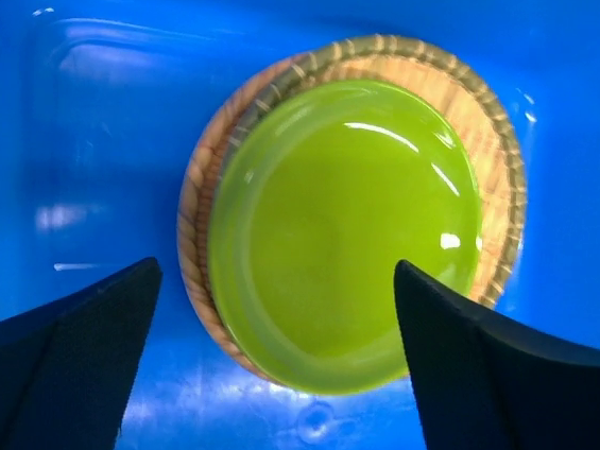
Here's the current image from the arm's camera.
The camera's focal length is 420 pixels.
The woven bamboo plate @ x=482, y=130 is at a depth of 22.2 cm.
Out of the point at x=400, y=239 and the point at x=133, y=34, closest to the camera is the point at x=133, y=34.
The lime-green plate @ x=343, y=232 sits 19.7 cm from the camera.
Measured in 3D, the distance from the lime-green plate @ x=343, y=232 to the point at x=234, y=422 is 12.3 cm.
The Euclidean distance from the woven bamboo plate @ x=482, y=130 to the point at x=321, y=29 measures 10.0 cm.
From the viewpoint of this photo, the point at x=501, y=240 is 24.0 cm away.
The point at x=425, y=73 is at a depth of 20.4 cm.
